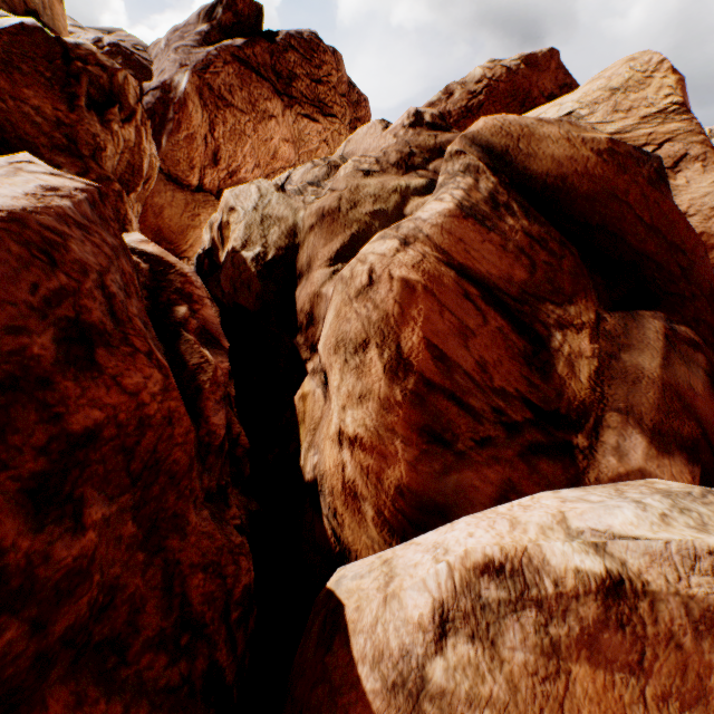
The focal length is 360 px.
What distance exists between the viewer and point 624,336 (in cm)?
642

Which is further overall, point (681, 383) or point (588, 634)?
point (681, 383)

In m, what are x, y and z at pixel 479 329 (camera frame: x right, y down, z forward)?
(2.00, -0.45, 5.85)

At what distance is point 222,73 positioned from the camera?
79.8 ft

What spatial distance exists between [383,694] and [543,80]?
6756 centimetres

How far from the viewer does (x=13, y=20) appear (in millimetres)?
7688

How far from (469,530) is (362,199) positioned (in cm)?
781

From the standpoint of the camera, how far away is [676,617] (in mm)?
2426

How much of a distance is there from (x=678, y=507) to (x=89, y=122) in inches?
499

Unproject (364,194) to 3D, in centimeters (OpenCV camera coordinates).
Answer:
(18, -401, 882)

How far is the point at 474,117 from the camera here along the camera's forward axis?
48781mm

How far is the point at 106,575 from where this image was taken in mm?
2852

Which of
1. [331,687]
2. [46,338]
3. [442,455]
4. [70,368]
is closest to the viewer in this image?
[46,338]

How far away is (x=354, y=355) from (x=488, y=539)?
3.19 metres

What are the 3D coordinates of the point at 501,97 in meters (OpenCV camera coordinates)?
(19.61, -35.22, 48.47)

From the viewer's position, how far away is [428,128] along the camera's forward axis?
11094mm

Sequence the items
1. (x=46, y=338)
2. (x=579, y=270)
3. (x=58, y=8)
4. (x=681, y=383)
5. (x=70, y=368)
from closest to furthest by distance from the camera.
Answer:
(x=46, y=338)
(x=70, y=368)
(x=681, y=383)
(x=579, y=270)
(x=58, y=8)

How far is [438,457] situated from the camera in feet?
16.9

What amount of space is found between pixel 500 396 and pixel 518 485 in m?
1.34

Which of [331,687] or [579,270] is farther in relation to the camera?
[579,270]

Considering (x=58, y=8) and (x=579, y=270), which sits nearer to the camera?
(x=579, y=270)

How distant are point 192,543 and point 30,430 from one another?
2358 mm

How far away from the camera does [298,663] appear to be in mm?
3533
